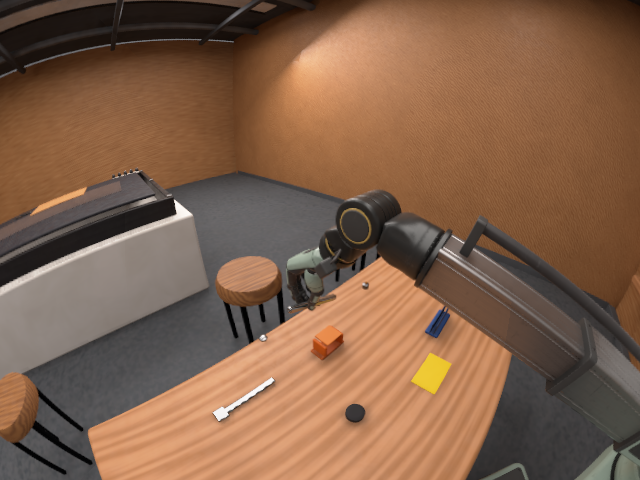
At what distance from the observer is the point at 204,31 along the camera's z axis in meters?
3.608

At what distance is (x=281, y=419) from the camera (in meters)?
0.484

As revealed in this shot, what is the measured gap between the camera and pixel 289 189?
4.724 meters

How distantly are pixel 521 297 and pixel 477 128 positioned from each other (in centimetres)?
282.4

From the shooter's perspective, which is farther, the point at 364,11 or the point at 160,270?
the point at 364,11

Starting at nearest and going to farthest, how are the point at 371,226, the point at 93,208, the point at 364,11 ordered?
the point at 371,226, the point at 93,208, the point at 364,11

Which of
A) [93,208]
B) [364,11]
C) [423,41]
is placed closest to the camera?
[93,208]

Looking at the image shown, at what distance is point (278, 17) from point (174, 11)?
1987 mm

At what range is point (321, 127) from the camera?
3743 mm

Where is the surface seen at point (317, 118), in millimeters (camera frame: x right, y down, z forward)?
(-41, -1985, 3731)

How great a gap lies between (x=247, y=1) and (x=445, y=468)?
5152 mm

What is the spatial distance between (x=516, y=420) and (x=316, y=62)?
15.745ft

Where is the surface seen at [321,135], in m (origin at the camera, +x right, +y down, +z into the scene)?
(0.024, -1.701, 3.803)

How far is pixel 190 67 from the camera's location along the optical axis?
4.260m

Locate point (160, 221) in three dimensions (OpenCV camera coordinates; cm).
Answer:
(-117.5, -13.6, 156.9)

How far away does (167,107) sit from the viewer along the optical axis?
4.318m

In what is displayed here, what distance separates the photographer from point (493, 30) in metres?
1.526

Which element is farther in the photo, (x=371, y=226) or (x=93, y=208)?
(x=93, y=208)

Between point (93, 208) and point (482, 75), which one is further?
point (482, 75)

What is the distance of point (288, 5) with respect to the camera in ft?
9.706

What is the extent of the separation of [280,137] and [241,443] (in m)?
4.806

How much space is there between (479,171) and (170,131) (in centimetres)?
595.9

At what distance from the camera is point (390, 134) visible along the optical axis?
2989mm
